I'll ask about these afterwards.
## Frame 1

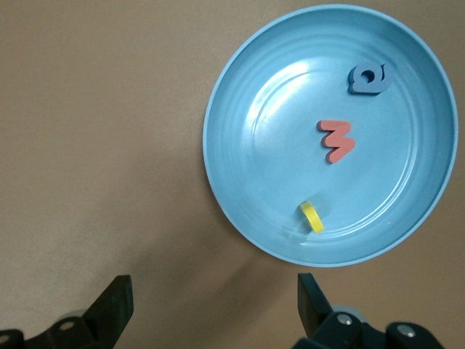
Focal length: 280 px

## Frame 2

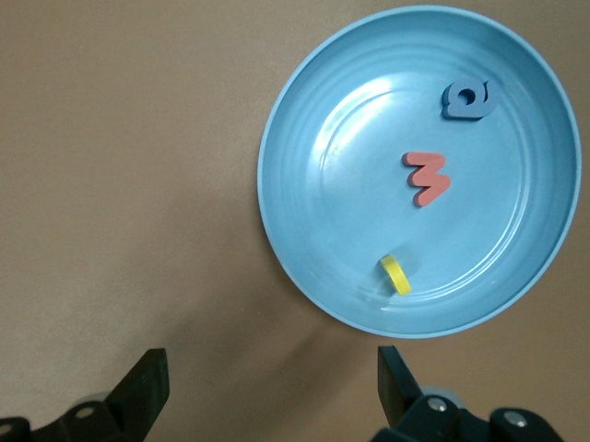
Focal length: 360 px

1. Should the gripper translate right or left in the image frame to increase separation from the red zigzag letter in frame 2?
left
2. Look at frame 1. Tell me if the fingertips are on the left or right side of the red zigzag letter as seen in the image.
left
